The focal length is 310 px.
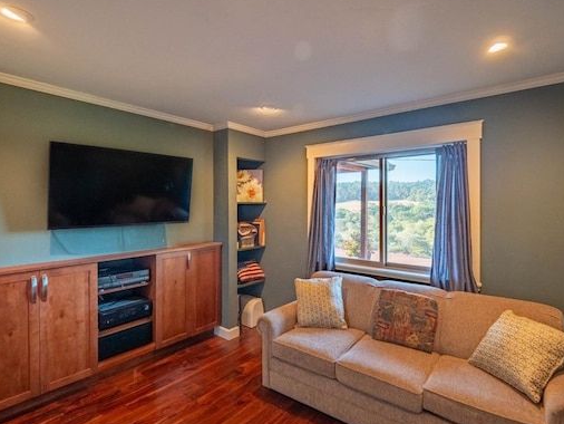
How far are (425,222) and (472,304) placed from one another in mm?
886

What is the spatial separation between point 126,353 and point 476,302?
3.08 meters

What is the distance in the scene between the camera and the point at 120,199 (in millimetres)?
2975

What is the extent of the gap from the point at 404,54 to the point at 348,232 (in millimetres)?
2026

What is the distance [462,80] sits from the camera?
234 centimetres

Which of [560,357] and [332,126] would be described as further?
[332,126]

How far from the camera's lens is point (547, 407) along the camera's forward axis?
1.50 meters

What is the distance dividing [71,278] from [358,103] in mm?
2894

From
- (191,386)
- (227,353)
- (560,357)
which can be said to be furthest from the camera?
(227,353)

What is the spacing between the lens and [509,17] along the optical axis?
1.54m

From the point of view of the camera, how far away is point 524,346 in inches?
71.0

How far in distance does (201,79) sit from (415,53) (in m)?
1.55

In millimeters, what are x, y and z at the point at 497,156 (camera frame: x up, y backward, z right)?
(455, -2468, 1783)

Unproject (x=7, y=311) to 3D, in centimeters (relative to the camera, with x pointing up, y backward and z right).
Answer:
(-71, -233, -194)

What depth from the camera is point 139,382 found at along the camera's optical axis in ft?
9.24

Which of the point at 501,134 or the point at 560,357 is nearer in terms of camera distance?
the point at 560,357

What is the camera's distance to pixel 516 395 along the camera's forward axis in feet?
5.50

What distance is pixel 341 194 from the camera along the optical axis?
3.62 meters

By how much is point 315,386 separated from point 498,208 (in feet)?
6.67

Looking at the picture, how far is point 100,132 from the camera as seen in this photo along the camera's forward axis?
118 inches

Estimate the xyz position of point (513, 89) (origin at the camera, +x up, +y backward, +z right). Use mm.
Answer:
(968, -2372, 1839)

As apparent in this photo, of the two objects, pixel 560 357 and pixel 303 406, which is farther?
pixel 303 406

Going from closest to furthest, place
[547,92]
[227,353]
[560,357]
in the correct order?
[560,357], [547,92], [227,353]
